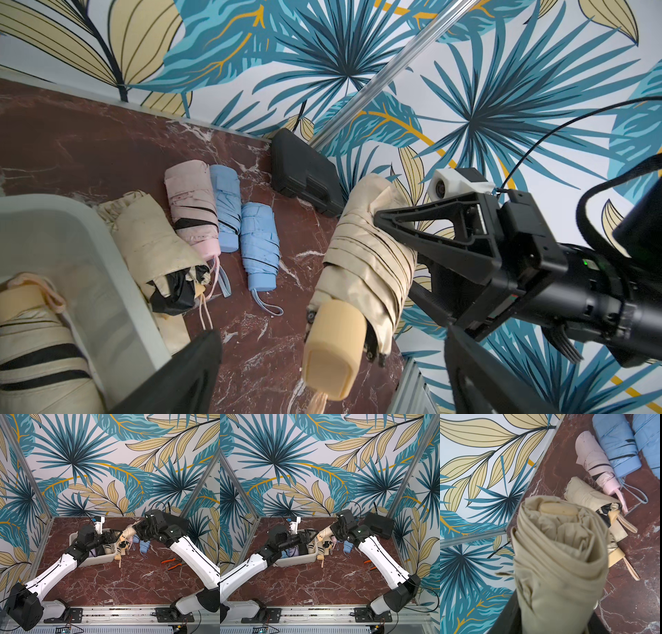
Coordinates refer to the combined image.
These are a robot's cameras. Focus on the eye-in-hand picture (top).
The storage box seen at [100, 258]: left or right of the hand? left
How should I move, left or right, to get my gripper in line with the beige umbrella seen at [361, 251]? right
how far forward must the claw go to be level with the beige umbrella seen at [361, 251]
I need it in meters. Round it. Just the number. 0.07
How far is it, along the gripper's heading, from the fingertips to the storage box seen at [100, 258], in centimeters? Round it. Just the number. 8
